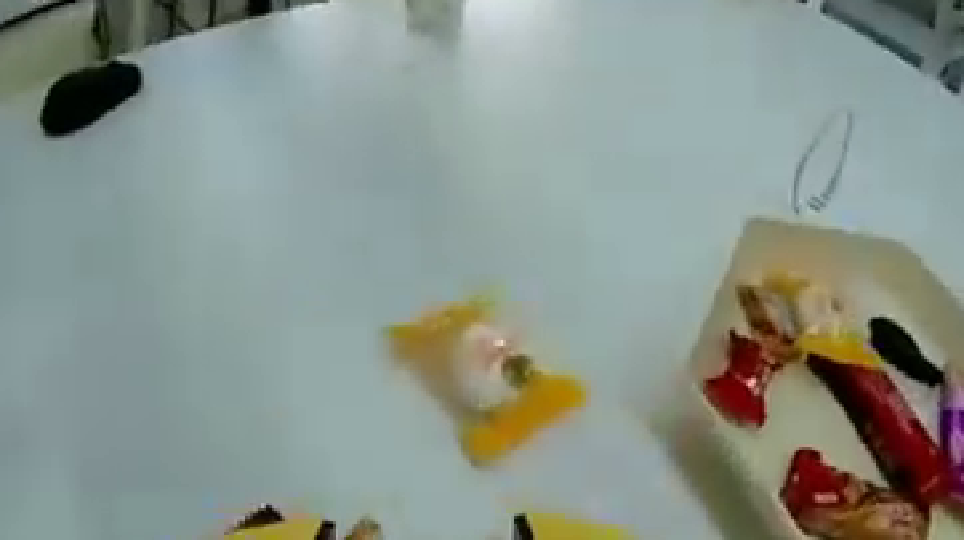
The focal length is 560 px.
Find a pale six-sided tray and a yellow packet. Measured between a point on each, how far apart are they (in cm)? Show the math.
Pale six-sided tray: at (880, 277), depth: about 23.8 cm
Yellow packet: at (478, 371), depth: about 20.4 cm
Offset in the image plane: about 23.6 cm
Depth offset = 23.8 - 20.4 = 3.4 cm
Total distance = sqrt(offset in the image plane^2 + depth offset^2) = sqrt(23.6^2 + 3.4^2) = 23.8 cm
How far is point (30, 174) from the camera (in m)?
0.337
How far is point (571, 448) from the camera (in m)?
0.198
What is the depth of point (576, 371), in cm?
22.3
